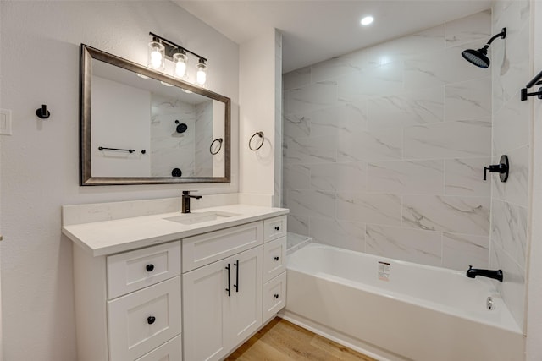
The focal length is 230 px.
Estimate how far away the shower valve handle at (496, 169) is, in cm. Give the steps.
Edge pixels: (503, 154), (503, 182)
True size ≈ 17.7 cm
Size in pixels = 182 - 154 = 28 px
Depth = focal length · true size / size in pixels = 230 · 17.7 / 28 = 145.4 cm
